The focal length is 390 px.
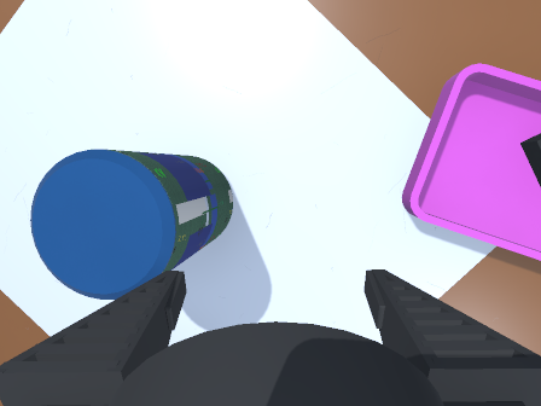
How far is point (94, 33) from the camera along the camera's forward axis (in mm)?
282

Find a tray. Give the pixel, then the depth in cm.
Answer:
(507, 186), 25.4 cm

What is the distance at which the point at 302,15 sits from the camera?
263 millimetres

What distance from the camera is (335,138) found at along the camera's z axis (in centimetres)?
26.8

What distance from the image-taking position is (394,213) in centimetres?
26.8

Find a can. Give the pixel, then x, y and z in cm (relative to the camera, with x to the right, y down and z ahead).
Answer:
[126, 216], at (-6.0, 0.6, 16.3)

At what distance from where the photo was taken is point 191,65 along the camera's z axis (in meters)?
0.28

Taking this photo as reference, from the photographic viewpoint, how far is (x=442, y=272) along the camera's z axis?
26.8 cm

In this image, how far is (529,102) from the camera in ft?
0.81
